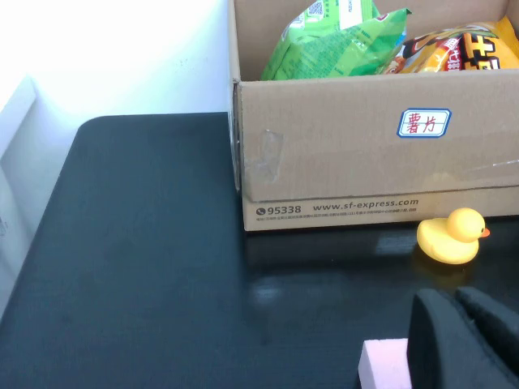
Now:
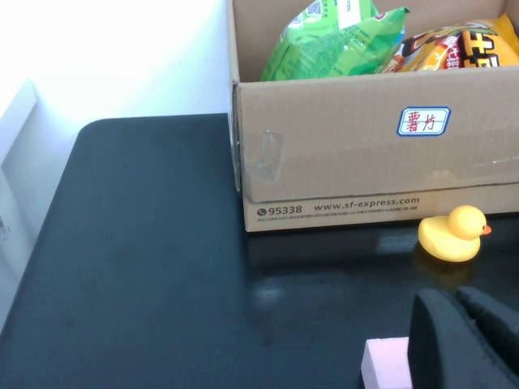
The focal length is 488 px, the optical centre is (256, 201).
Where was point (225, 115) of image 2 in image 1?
[226, 114]
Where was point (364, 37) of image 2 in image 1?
[365, 38]
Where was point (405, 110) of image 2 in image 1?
[406, 112]
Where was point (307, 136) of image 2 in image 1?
[308, 136]
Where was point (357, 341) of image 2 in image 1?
[355, 342]
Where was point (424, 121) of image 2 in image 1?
[424, 123]
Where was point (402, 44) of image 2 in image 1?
[403, 46]
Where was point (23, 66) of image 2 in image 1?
[23, 61]
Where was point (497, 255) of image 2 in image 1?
[495, 258]
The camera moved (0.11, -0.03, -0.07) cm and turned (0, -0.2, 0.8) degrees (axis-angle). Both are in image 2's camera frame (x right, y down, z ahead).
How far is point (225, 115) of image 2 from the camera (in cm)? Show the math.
In image 1: (226, 114)
Lens distortion: small
Without the rotation = (226, 114) rotated by (0, 0.2, -0.8) degrees = (226, 114)
Shift in x = 226 - 225 = 1 px, too small to triangulate
Depth ~ 60.9 cm
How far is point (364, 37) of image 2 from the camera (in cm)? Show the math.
In image 1: (365, 38)
Lens distortion: small
Without the rotation = (365, 38) rotated by (0, 0.2, -0.8) degrees = (365, 36)
Shift in x = 365 - 364 = 1 px, too small to triangulate
Depth ~ 40.7 cm
